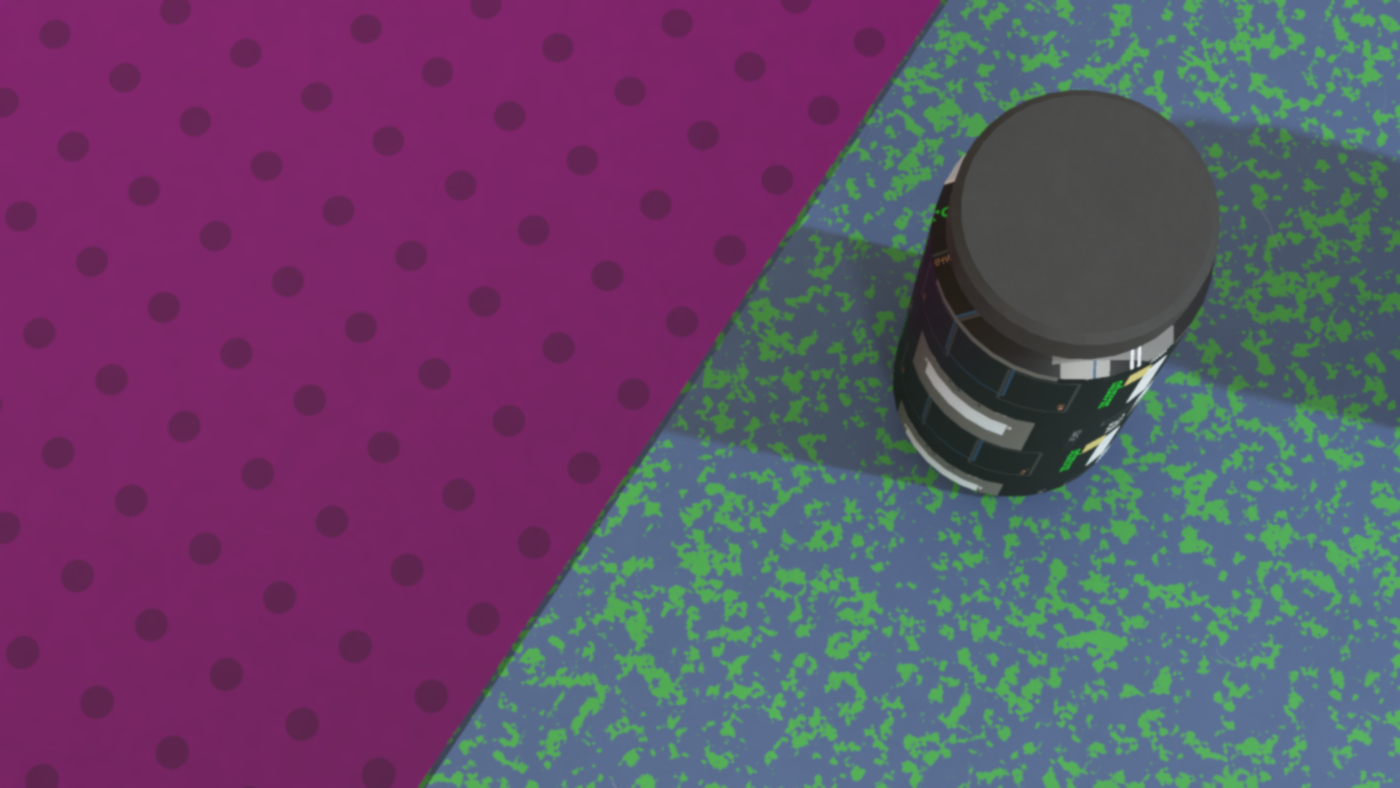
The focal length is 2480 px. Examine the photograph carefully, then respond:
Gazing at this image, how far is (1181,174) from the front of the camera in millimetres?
521

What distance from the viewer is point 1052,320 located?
0.51 m

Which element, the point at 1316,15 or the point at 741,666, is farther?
the point at 1316,15

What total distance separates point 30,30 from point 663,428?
0.79 m

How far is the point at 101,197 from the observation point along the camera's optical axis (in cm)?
130.7

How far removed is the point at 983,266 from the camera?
20.30 inches

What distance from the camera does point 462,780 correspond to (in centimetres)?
63.1

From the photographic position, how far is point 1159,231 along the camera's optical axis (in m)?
0.52

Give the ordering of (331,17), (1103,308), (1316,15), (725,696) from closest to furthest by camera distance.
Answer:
(1103,308) < (725,696) < (1316,15) < (331,17)

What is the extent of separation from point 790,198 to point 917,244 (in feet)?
2.11

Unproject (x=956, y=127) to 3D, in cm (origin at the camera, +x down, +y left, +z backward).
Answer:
(-7.3, -7.0, -67.5)

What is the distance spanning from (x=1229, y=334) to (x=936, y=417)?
101 mm

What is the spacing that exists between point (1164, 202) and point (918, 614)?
6.35 inches

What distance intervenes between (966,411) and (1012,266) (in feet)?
0.24

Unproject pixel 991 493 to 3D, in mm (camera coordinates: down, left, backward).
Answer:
(26, -75, -642)

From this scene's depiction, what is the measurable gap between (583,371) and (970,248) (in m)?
0.78

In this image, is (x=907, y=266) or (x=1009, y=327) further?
(x=907, y=266)

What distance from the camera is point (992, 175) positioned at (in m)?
0.52

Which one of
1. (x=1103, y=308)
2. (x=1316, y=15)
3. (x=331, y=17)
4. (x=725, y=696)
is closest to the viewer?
(x=1103, y=308)

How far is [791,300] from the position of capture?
2.175 ft

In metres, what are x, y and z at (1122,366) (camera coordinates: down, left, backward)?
(-0.006, -0.090, -0.530)

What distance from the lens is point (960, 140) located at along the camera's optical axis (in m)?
0.67

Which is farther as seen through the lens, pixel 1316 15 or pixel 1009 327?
pixel 1316 15
